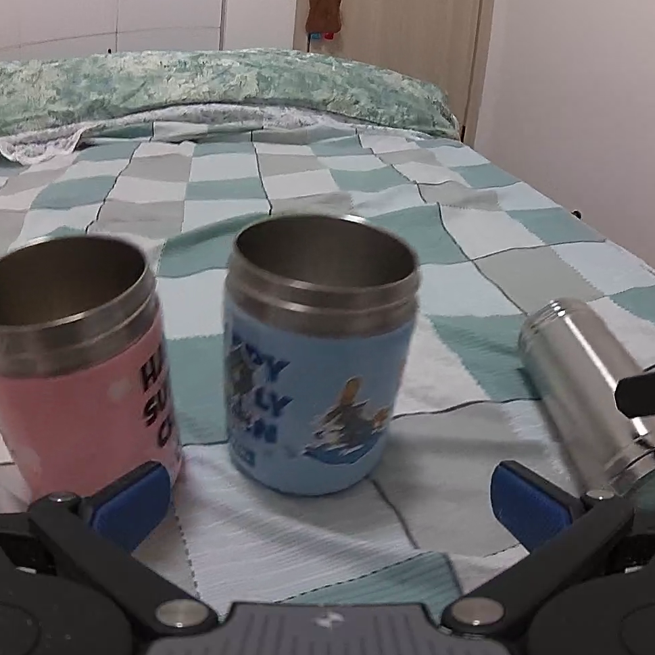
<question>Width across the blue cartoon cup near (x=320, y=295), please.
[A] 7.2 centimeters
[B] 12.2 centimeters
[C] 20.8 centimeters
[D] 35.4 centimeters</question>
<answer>[A] 7.2 centimeters</answer>
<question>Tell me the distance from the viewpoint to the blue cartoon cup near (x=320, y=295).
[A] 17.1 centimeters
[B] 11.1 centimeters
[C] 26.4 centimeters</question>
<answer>[A] 17.1 centimeters</answer>
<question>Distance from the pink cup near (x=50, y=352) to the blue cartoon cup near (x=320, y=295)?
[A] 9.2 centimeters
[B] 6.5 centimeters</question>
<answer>[A] 9.2 centimeters</answer>
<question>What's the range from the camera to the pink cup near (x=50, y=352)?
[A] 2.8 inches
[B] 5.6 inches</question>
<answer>[B] 5.6 inches</answer>
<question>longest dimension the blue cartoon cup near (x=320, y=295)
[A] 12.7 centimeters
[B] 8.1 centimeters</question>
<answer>[A] 12.7 centimeters</answer>
